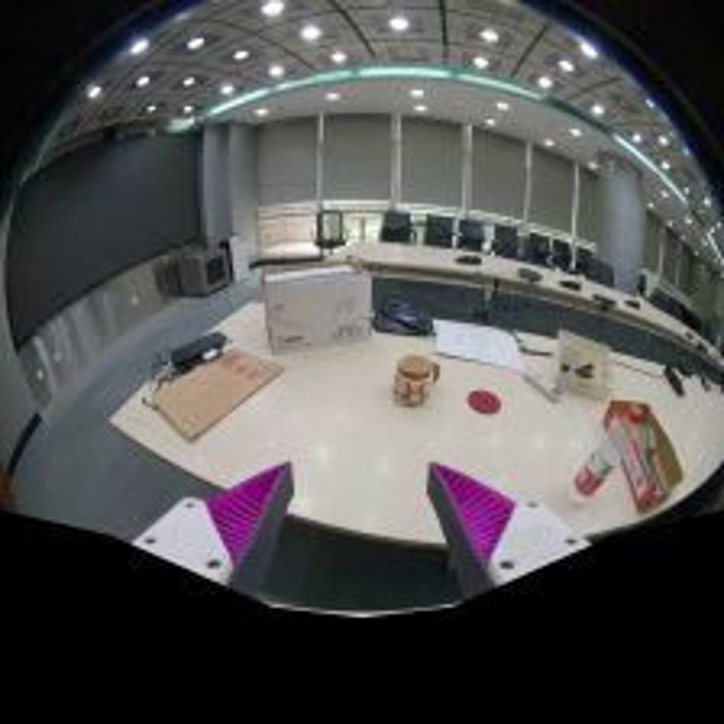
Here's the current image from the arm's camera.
Tell me: the cup at column 415, row 379 or pixel column 344, row 580, which is nearer the camera?
(A) pixel column 344, row 580
(B) the cup at column 415, row 379
Answer: B
Does the camera see the white box at column 318, row 305 at a greater distance than the small red disc at column 486, row 402?
(A) No
(B) Yes
Answer: B
How far from the camera would you say the board at column 214, row 392 is?
(A) 66 centimeters
(B) 131 centimeters
Answer: A
Where along the depth axis is the table at column 340, row 454, counting from the camera?
(A) 53 centimeters
(B) 112 centimeters
(C) 164 centimeters
(D) 77 centimeters
Answer: A
Give me the range from the camera to pixel column 192, row 402.
(A) 583 centimeters
(B) 276 centimeters
(C) 62 centimeters
(D) 131 centimeters
Answer: C
What depth does the camera see pixel column 502, row 298 at?
(A) 444 centimeters
(B) 227 centimeters
Answer: B
